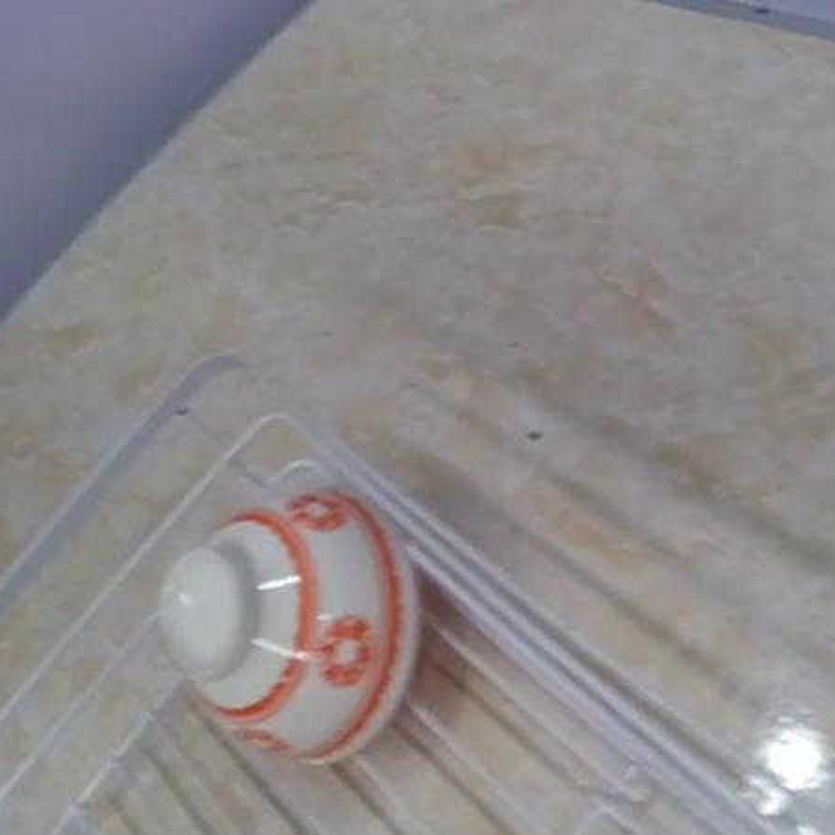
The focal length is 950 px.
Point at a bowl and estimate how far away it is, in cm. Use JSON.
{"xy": [288, 616], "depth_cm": 33.0}
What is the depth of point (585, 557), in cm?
40.0
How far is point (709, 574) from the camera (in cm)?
37.8
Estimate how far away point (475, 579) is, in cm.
41.2
